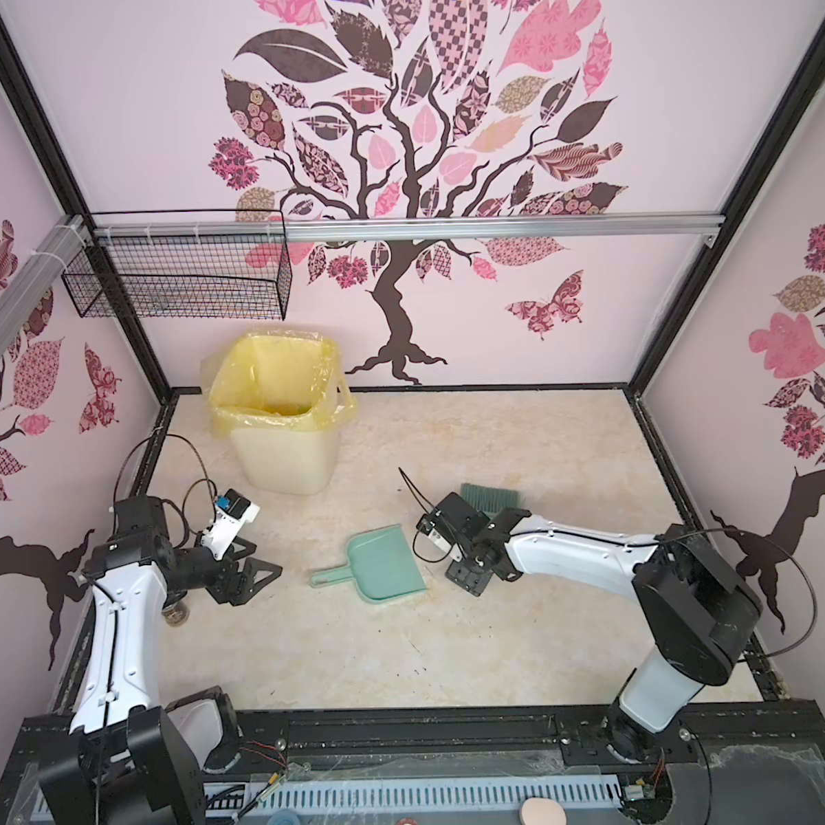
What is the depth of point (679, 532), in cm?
50.1
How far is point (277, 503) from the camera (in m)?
1.036
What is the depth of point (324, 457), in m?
0.956
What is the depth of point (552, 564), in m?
0.596
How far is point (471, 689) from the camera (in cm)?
81.0
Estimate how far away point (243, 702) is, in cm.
81.3
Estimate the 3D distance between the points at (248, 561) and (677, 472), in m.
0.970
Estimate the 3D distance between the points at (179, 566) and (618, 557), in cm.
53.1
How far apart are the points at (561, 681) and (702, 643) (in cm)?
42.4
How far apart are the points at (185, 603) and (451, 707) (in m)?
0.495
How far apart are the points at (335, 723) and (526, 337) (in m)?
0.895
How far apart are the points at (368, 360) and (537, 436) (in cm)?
43.8
